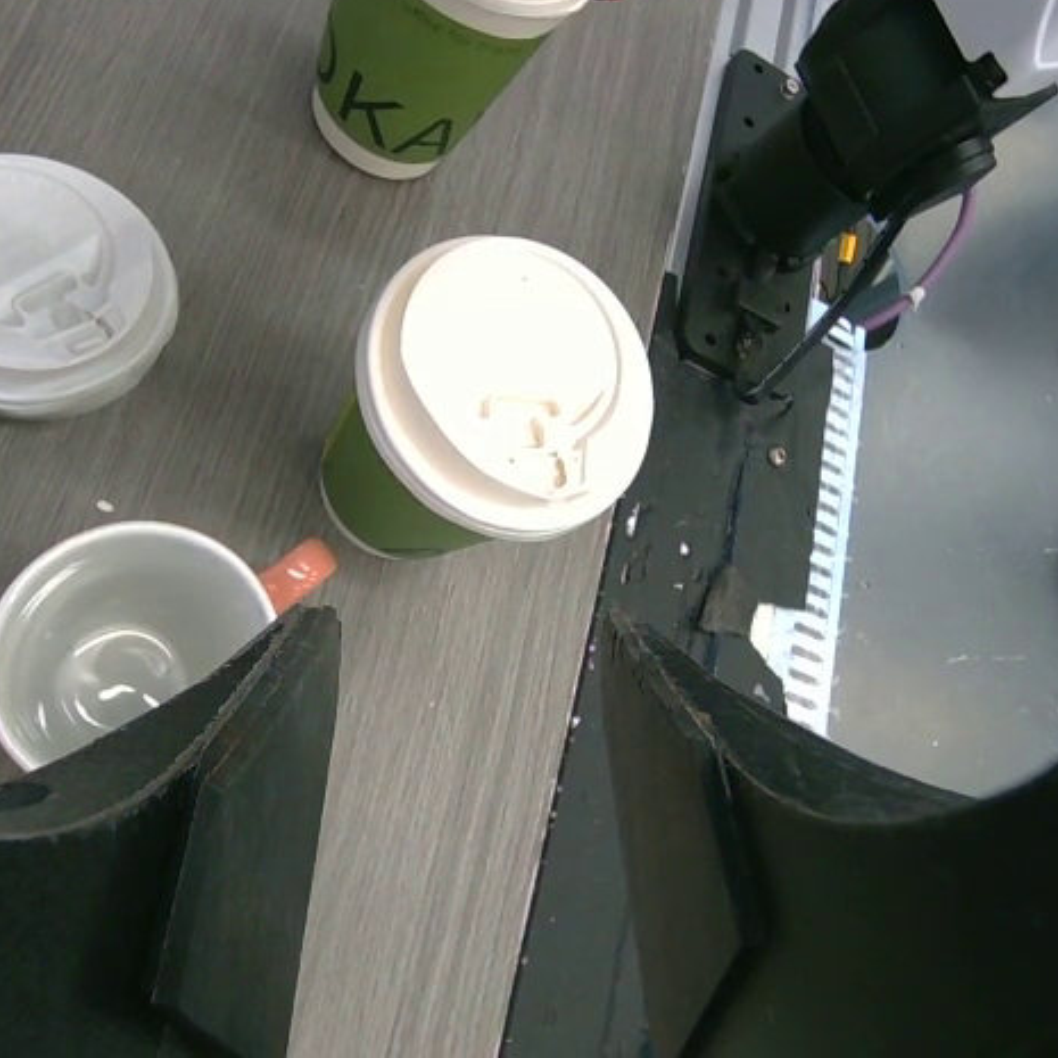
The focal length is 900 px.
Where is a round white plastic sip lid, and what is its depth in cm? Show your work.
Pixel: (21, 283)
Endpoints: (23, 158), (23, 415)
Span in pixels = 415 − 158 = 257 px
Actual span ≈ 8.6 cm
Distance from the camera = focal length × actual span ÷ span in pixels = 900 × 8.6 ÷ 257 = 30.1 cm
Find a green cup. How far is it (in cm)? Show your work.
Pixel: (497, 419)
Endpoints: (457, 240), (501, 537)
Span in pixels = √((501 − 457)² + (537 − 240)²) = 300 px
Actual span ≈ 8.2 cm
Distance from the camera = focal length × actual span ÷ span in pixels = 900 × 8.2 ÷ 300 = 24.6 cm
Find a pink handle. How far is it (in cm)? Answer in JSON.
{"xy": [310, 563], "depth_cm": 25.4}
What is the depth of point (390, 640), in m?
0.332
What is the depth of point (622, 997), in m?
0.334
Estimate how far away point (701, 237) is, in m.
0.441
